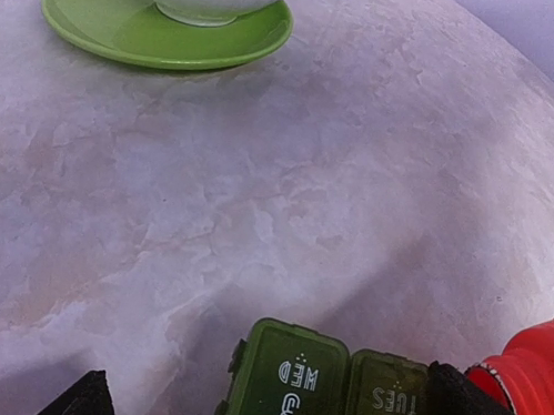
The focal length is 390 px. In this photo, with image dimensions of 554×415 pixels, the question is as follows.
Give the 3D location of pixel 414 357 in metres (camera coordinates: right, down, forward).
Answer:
(0.052, 0.057, 0.135)

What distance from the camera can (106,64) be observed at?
175mm

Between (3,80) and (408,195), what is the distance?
0.675ft

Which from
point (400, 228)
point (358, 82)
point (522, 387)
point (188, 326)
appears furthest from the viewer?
point (358, 82)

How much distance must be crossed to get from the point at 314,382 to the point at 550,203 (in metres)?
0.235

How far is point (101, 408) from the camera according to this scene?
87mm

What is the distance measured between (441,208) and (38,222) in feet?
0.592

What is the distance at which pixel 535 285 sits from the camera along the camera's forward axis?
0.179 metres

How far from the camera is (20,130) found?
138 mm

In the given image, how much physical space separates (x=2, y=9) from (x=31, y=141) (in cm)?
12.7

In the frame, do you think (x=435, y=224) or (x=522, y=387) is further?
(x=435, y=224)

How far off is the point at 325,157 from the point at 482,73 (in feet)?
0.812

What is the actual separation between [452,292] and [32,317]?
0.533ft

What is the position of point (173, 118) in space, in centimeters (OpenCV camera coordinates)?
(-4.6, -4.0, 16.8)

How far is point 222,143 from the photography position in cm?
16.7

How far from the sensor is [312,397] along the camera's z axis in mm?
92

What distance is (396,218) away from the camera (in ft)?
0.570

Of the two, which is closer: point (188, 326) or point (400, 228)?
point (188, 326)

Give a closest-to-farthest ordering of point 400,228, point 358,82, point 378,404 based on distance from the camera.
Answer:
point 378,404
point 400,228
point 358,82

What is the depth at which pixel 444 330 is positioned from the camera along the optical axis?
0.146 meters

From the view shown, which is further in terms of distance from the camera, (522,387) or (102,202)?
(102,202)

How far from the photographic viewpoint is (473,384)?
0.257 feet

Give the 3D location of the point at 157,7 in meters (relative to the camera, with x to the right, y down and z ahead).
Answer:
(-0.072, -0.121, 0.208)
